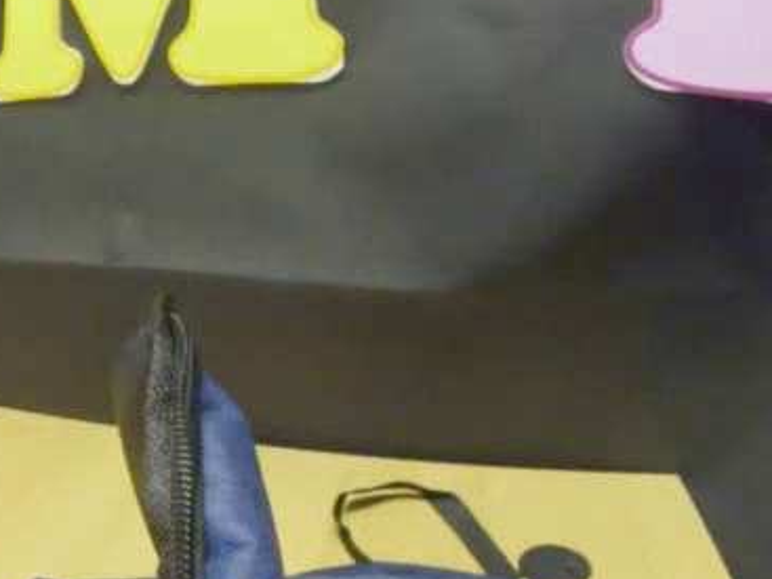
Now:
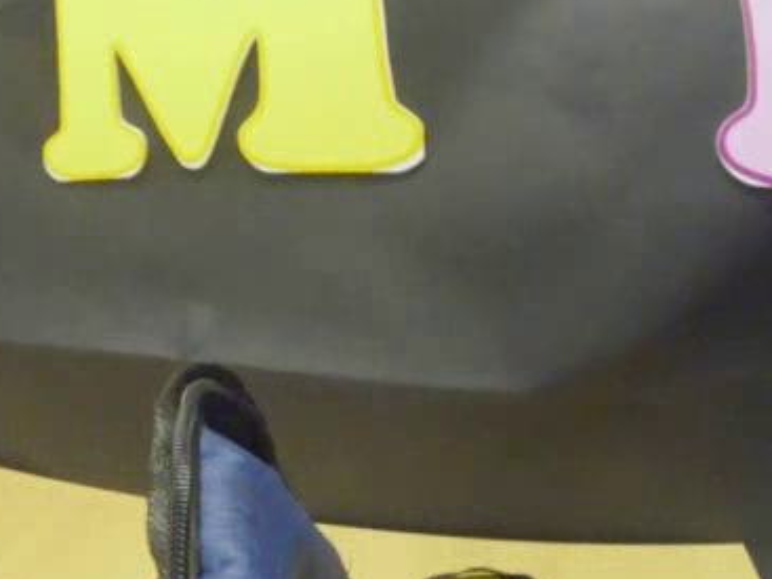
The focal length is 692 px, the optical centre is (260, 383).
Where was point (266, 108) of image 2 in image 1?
[195, 27]
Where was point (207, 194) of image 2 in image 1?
[136, 109]
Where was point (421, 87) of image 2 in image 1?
[343, 6]
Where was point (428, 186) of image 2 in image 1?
[346, 95]
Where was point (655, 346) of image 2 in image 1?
[571, 250]
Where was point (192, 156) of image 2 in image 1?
[125, 73]
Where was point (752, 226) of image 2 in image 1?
[661, 129]
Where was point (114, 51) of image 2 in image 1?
out of view
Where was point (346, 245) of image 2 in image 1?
[265, 152]
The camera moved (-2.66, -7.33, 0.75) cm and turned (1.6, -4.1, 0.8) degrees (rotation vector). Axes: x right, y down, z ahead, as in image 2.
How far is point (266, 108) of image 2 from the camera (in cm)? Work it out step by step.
In image 1: (195, 27)
Lens distortion: too large to triangulate
Depth ~ 50.7 cm
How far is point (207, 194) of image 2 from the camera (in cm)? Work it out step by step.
In image 1: (136, 109)
Lens distortion: too large to triangulate
Depth ~ 55.2 cm
